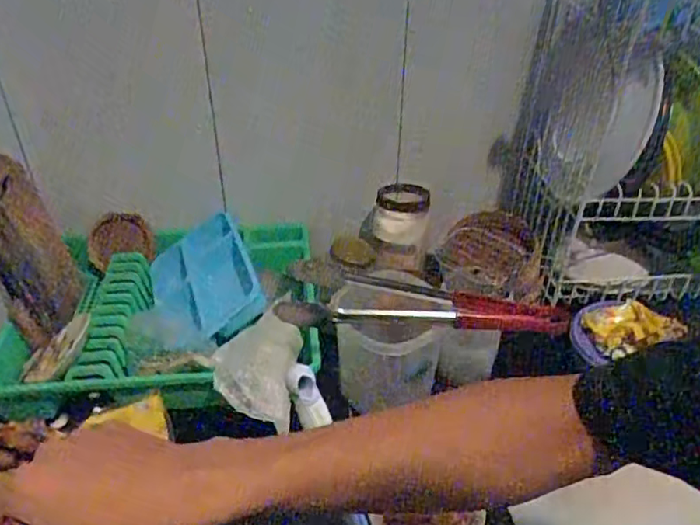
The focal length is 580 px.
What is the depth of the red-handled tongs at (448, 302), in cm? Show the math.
Endpoints: (275, 304), (569, 313)
Physical size ≈ 36.8 cm
Size in the image = √((569 − 275)² + (313 − 304)²) = 294 px
Depth = focal length × physical size ÷ size in the image = 580 × 36.8 ÷ 294 = 72.6 cm
